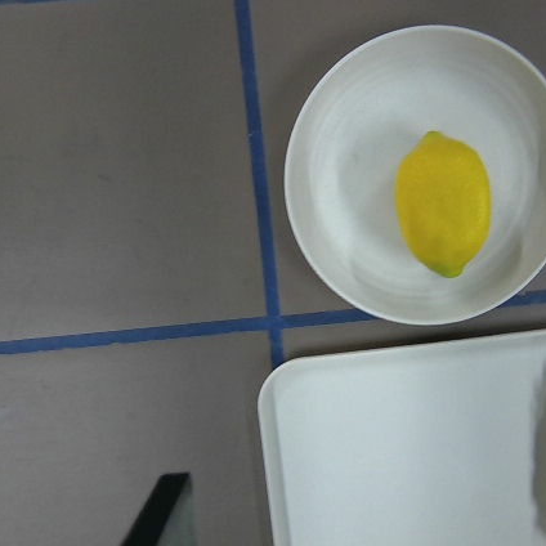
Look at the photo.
Tell me the sideways offset of the lemon at [443, 187] relative to the end effector. Measure in mm.
right 59 millimetres
Should the arm shift up or down, in the image from its camera, to be aimed at the bowl at [451, 80]?
up
The bowl at [451, 80]: left or right of the hand?
right
How much should the hand move up or down, in its own frame, to line up with the lemon at [443, 187] in mm?
up 84 millimetres
How far does the hand need to go straight ahead to be even with the bowl at [451, 80] in mm?
274 millimetres
